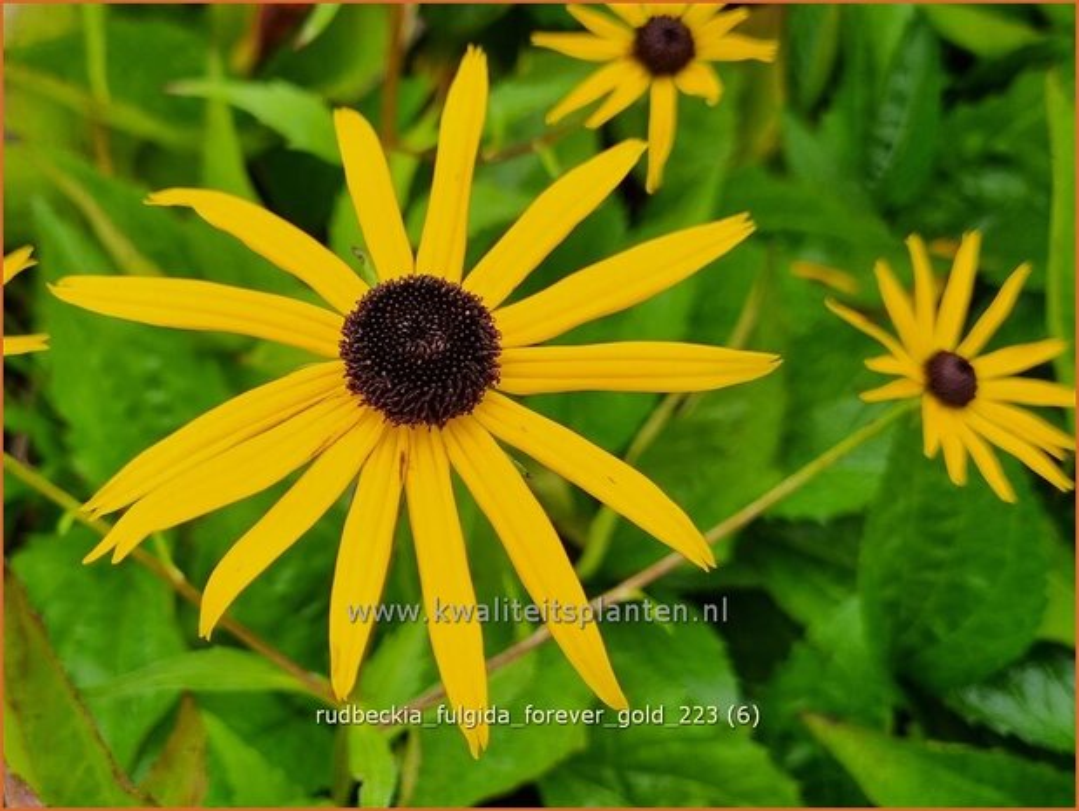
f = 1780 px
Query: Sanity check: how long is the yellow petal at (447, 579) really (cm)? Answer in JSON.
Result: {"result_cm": 3.4}
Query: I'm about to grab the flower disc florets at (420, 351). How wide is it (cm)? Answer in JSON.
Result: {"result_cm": 1.6}
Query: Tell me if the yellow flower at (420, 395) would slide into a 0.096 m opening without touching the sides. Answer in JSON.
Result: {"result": true}
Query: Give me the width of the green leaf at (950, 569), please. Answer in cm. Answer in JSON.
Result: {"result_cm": 2.5}
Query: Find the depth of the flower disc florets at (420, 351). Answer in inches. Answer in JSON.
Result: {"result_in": 7.3}
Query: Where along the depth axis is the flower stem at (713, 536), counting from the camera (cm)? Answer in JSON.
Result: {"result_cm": 21.6}
